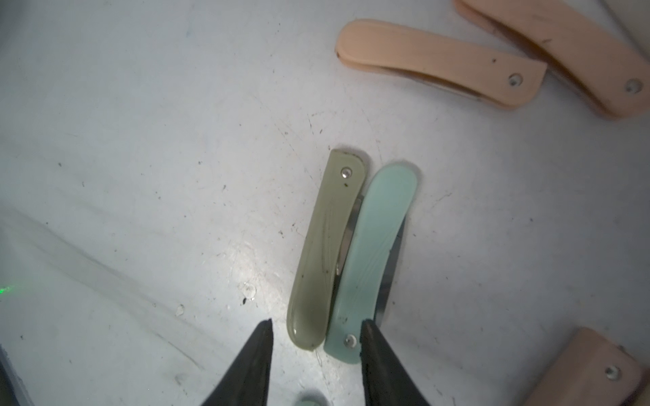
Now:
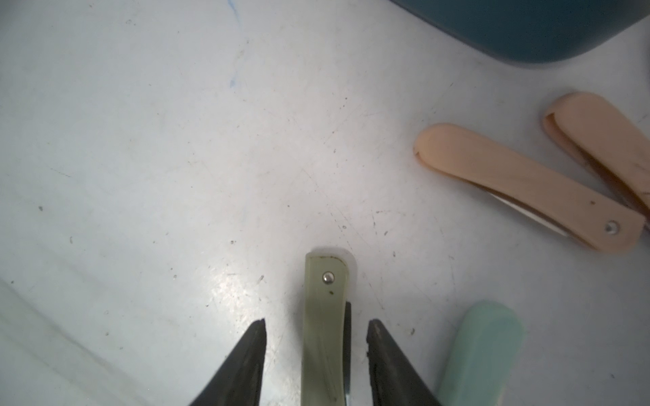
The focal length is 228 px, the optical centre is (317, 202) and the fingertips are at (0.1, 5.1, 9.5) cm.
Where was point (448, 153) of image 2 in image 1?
[363, 46]
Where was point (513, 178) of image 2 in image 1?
[421, 56]
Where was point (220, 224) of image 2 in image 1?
[189, 150]
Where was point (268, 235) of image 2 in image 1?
[226, 152]
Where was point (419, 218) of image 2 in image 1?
[348, 113]
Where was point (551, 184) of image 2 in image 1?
[457, 53]
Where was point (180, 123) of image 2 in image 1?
[151, 76]
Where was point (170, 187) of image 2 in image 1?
[149, 128]
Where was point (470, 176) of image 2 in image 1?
[384, 62]
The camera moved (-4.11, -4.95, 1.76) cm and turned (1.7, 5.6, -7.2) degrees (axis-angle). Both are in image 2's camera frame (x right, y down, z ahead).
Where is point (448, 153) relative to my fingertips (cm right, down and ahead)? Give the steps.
In image 1: (363, 46)
Lens distortion: small
With the camera's turn undone = (363, 46) rotated by (-1.7, -5.6, 7.2) degrees = (358, 64)
Shift in x = 358 - 448 = -90 px
Pixels from centre = 358 - 317 = 41 px
Depth = (focal length · move right - pixels from centre · move ahead) / shift = (228 · (-4.11) - 41 · 1.76) / (-90) = (-937.08 - 72.16) / (-90) = -1009.24 / (-90) = 11.2 cm
Right of the camera ≈ 6.5 cm
Down from the camera ≈ -2.2 cm
From the fingertips = (right, down, depth) - fingertips = (6.5, -2.2, 11.2) - (0.1, 5.1, 9.5) = (6.4, -7.3, 1.7) cm
Between the fingers? no
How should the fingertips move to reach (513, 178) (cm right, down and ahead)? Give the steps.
In image 1: (421, 56)
Lens distortion: small
With the camera's turn undone = (421, 56) rotated by (-1.7, -5.6, 7.2) degrees = (409, 83)
Shift in x = 409 - 513 = -104 px
Pixels from centre = 409 - 317 = 92 px
Depth = (focal length · move right - pixels from centre · move ahead) / shift = (228 · (-4.11) - 92 · 1.76) / (-104) = (-937.08 - 161.92) / (-104) = -1099 / (-104) = 10.6 cm
Right of the camera = (x - centre x) · depth / focal length = (513 - 317) · 10.6 / 228 = 9.1 cm
Down from the camera = (y - centre y) · depth / focal length = (178 - 202) · 10.6 / 228 = -1.1 cm
From the fingertips = (right, down, depth) - fingertips = (9.1, -1.1, 10.6) - (0.1, 5.1, 9.5) = (9.0, -6.2, 1.1) cm
Between the fingers? no
